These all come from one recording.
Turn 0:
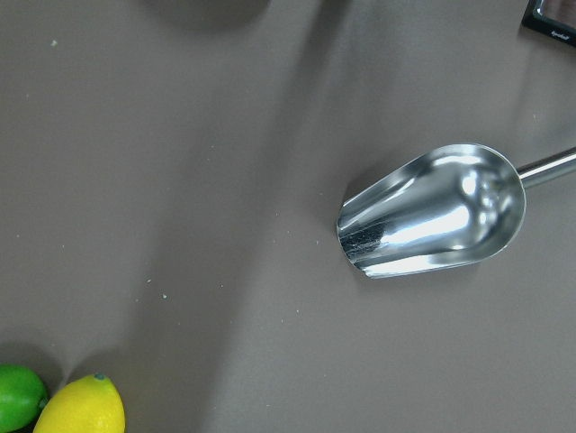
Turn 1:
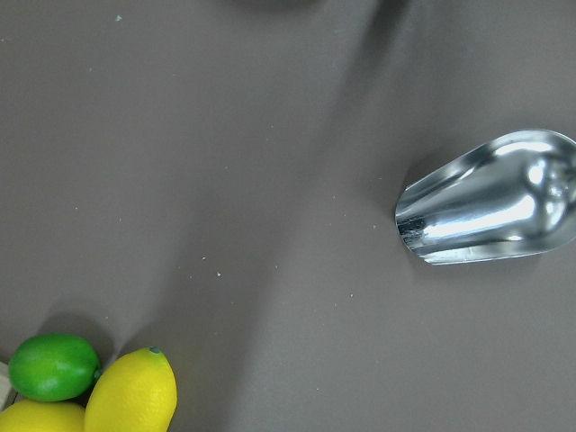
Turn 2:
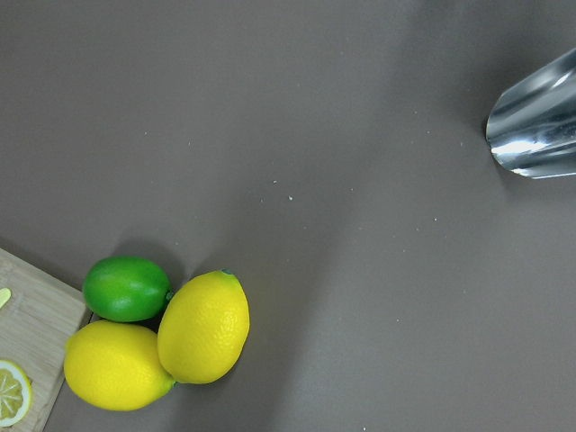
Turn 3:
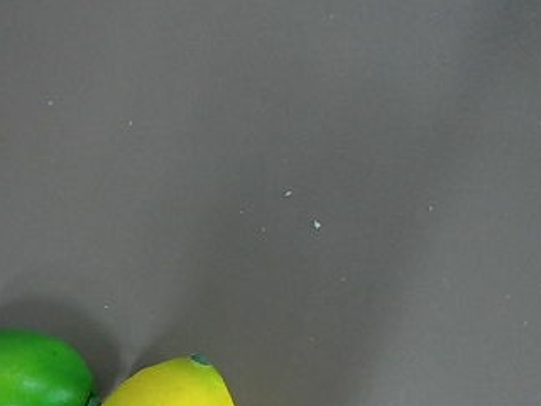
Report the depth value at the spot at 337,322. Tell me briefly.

About 35.2 cm.

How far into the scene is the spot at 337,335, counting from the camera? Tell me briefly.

It's 35.2 cm away.

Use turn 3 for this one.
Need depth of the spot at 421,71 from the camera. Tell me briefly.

35.2 cm.

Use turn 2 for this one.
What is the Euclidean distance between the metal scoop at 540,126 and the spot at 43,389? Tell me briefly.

46.0 cm or so.

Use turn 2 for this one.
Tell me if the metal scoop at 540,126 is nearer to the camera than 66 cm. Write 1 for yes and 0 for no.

1

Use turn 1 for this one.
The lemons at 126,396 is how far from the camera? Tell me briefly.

It's 31.5 cm away.

